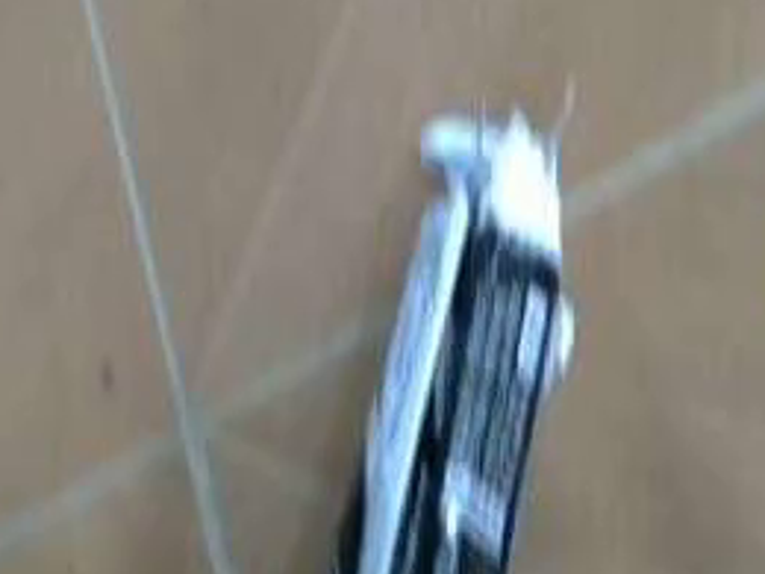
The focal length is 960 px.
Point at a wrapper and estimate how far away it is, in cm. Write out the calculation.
Position in the image: (442, 498)
Opposite edges: (361, 471), (518, 506)
Apparent span = √((518 - 361)² + (506 - 471)²) = 161 px
Real span ≈ 3.6 cm
Distance = focal length · real span / apparent span = 960 · 3.6 / 161 = 21.5 cm
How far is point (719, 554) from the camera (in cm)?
20.6
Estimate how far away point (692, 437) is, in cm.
21.8
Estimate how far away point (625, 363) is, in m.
0.229
